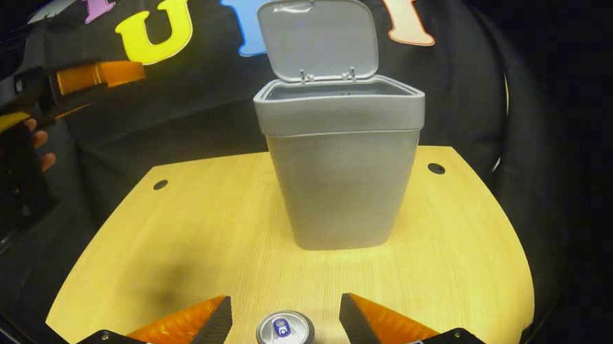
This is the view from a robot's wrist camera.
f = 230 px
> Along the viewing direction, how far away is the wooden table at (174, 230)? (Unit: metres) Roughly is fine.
~0.43 m.
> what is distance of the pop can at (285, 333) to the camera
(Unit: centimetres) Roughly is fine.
~15 cm.
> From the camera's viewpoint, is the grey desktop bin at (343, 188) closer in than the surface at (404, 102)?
No.
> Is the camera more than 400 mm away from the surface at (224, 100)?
Yes.
